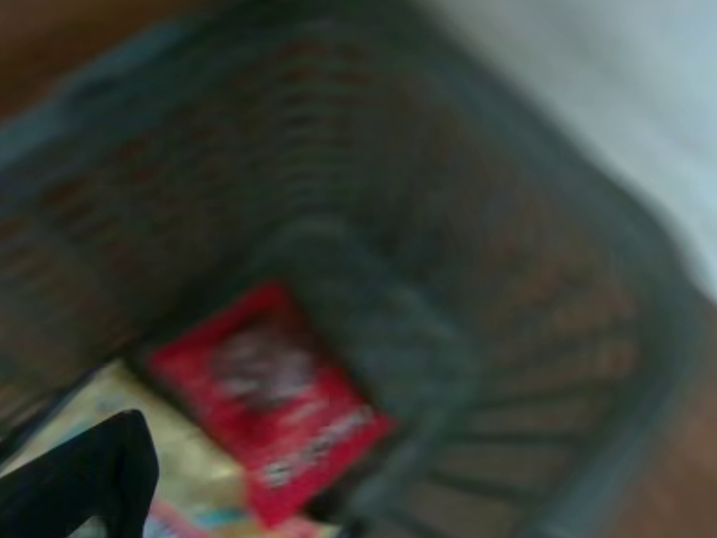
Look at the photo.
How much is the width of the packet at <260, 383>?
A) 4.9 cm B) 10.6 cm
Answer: B) 10.6 cm
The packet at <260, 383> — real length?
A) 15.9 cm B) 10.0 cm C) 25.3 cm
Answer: A) 15.9 cm
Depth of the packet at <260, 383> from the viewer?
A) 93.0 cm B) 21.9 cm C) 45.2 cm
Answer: C) 45.2 cm
